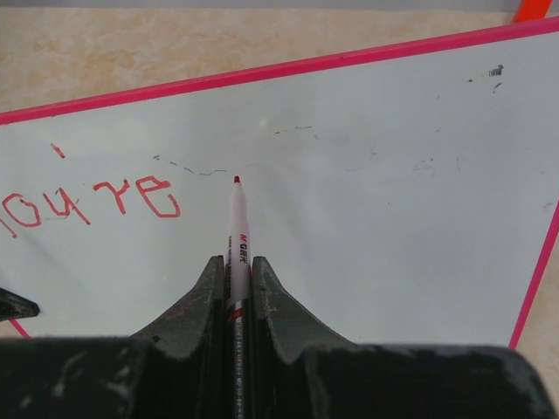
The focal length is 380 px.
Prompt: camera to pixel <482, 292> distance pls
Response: 0.279m

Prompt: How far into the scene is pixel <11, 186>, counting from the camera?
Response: 0.230m

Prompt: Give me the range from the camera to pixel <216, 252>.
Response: 0.262m

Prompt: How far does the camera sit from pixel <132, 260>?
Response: 0.270m

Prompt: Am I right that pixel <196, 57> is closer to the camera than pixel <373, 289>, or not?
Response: no

